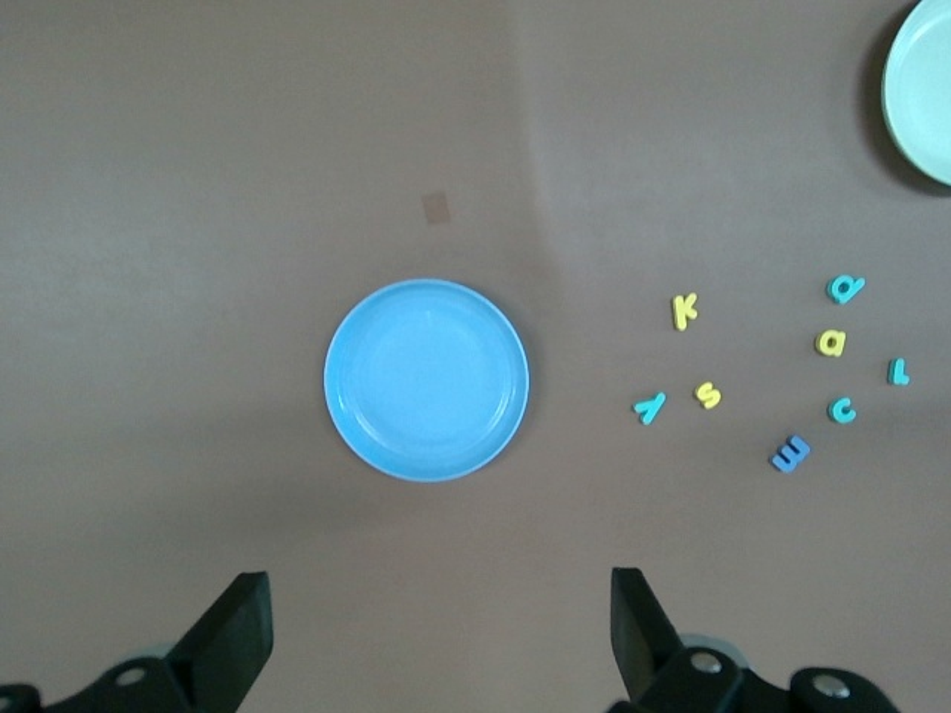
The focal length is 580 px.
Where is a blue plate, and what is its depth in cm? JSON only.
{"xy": [427, 381], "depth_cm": 57.8}
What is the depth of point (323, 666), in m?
0.619
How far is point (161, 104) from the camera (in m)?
0.546
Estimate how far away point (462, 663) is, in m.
0.621
